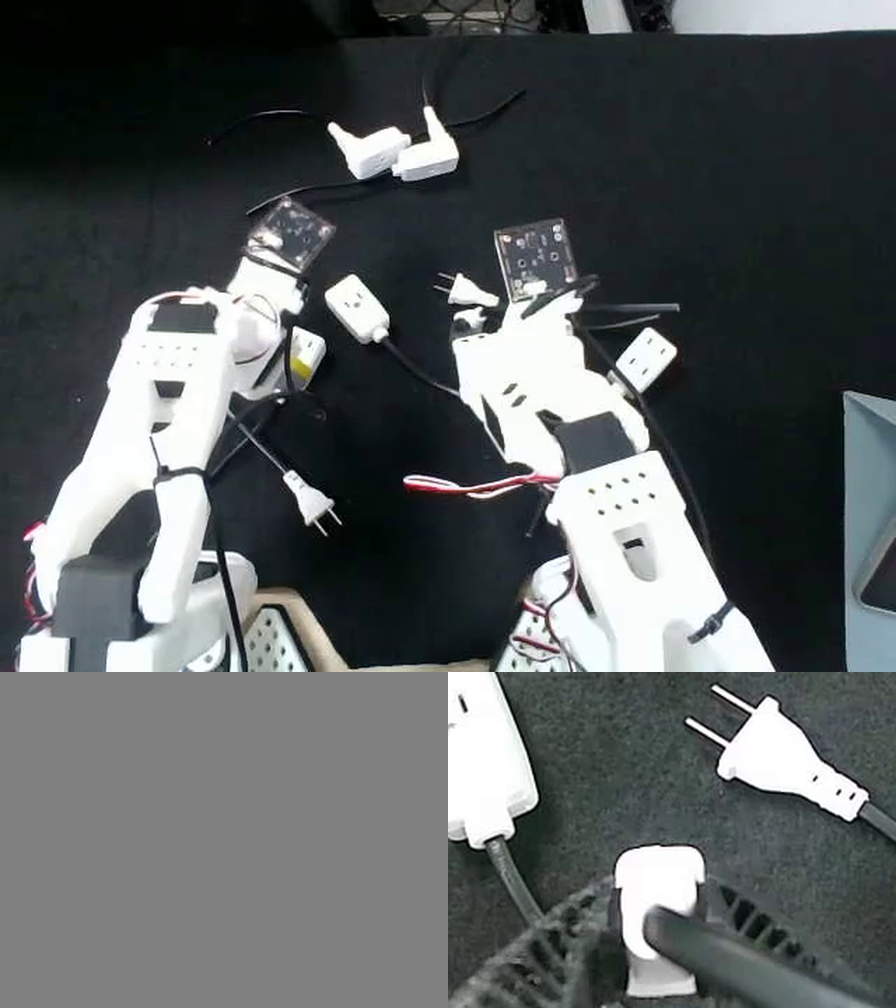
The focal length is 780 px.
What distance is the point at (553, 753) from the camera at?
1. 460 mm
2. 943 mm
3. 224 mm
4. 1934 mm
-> 3. 224 mm
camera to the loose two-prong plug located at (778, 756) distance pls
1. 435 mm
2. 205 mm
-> 2. 205 mm
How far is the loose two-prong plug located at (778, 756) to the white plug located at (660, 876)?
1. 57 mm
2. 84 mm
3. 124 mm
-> 2. 84 mm
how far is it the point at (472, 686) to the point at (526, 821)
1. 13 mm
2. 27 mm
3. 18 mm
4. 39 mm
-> 4. 39 mm
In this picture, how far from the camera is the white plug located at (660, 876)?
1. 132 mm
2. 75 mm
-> 1. 132 mm
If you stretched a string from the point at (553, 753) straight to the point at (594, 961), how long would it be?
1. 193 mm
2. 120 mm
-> 2. 120 mm
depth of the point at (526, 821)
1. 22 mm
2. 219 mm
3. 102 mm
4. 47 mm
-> 2. 219 mm
